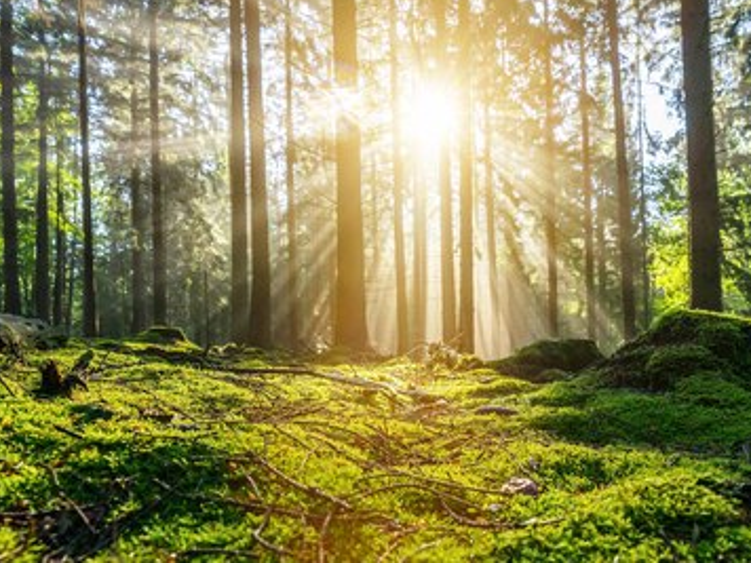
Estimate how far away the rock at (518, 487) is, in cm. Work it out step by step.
Opposite edges: (501, 485), (541, 487)
Real size ≈ 17.5 cm
Apparent size = √((541 − 501)² + (487 − 485)²) = 40 px
Focal length ≈ 580 px
Distance from the camera = focal length × real size ÷ apparent size = 580 × 17.5 ÷ 40 = 253.8 cm
